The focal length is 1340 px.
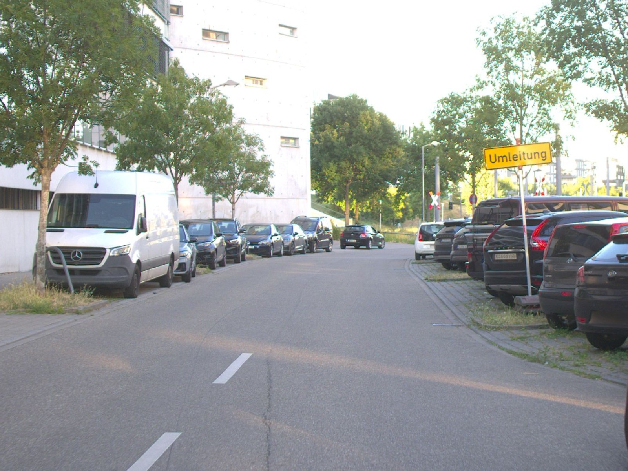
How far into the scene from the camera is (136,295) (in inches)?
1072

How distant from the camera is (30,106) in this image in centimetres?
2464

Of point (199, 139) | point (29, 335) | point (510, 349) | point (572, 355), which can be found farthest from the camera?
point (199, 139)

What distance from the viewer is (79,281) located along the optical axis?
83.9 feet

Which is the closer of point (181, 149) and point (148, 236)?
point (148, 236)

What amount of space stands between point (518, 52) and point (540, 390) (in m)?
24.5

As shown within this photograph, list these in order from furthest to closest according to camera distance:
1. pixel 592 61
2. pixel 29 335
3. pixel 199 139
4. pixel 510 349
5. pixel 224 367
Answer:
pixel 199 139 > pixel 592 61 > pixel 29 335 > pixel 510 349 > pixel 224 367

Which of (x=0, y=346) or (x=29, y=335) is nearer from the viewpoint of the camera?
(x=0, y=346)

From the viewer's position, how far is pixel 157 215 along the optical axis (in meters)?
27.6

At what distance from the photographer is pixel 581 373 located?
14030mm

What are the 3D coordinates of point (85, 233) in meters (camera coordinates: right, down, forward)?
(-4.42, -0.04, 26.09)

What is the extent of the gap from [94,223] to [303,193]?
5042cm

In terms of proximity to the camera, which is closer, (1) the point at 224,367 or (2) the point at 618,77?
(1) the point at 224,367

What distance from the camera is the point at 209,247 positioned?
36039 millimetres

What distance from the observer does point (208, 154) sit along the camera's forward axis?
39.2 metres

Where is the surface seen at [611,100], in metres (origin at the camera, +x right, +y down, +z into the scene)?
(4.72, -2.13, 21.24)

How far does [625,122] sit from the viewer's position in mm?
20976

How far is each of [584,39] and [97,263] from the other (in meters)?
10.1

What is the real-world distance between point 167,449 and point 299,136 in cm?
6811

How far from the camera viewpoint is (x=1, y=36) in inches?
871

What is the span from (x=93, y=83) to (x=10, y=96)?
7.02 feet

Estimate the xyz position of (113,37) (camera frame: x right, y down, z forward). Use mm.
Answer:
(-3499, -3436, 23552)

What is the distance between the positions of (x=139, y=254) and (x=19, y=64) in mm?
5051
